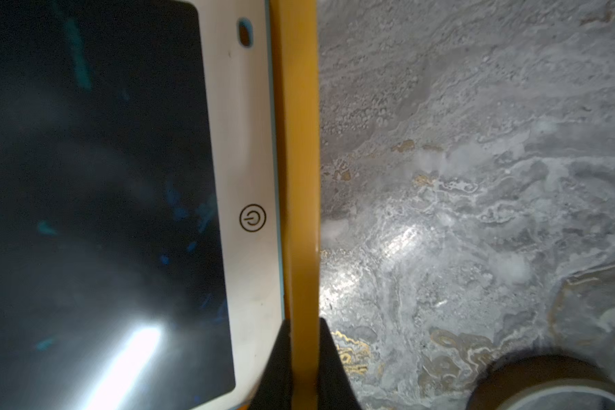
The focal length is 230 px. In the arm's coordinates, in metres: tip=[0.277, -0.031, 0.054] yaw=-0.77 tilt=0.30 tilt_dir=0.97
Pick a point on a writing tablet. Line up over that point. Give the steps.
Writing tablet: pixel (104, 200)
Spot straight below the gripper: (308, 334)
Error right in the image ~ -0.078 m
Error up in the image ~ 0.051 m
Image right, in the arm's axes = (cos(yaw), sin(yaw)) = (cos(-0.77), sin(-0.77)) = (0.718, -0.696)
Image up, in the arm's axes = (-sin(yaw), cos(yaw)) = (0.696, 0.718)
Move = error right * image right + error up * image up = -0.078 * (0.718, -0.696) + 0.051 * (0.696, 0.718) = (-0.021, 0.091) m
Goal = tip + move = (0.277, -0.031) + (-0.021, 0.091) = (0.256, 0.060) m
Distance to move = sqrt((-0.021)**2 + 0.091**2) = 0.093 m
Lined up to begin with (within 0.02 m)? 0.093 >= 0.02, so no
